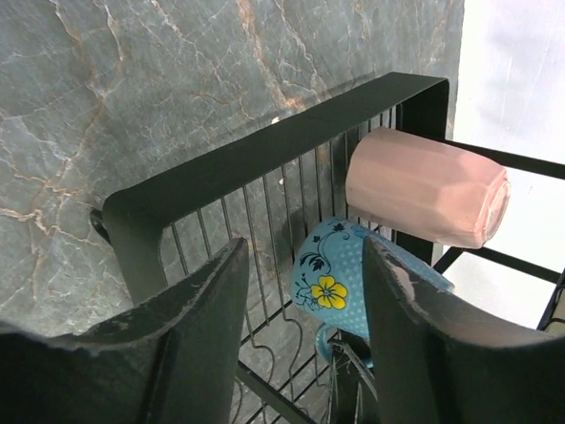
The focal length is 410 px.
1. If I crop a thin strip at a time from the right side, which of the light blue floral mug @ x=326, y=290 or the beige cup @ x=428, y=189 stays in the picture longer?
The light blue floral mug
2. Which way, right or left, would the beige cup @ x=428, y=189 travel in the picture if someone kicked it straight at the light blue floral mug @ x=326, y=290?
Left
